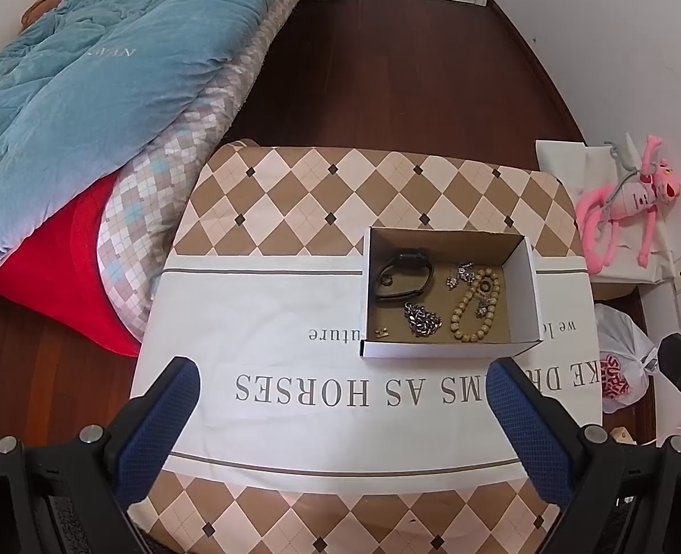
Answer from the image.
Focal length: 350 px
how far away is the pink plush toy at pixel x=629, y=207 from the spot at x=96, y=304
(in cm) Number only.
115.7
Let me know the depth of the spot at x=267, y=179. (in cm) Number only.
47.6
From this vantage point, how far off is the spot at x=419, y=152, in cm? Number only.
107.9
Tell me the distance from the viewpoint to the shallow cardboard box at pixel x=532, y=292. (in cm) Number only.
32.0
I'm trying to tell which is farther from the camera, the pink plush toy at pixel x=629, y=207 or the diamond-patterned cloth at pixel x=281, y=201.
pink plush toy
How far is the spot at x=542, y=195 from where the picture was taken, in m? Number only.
0.451
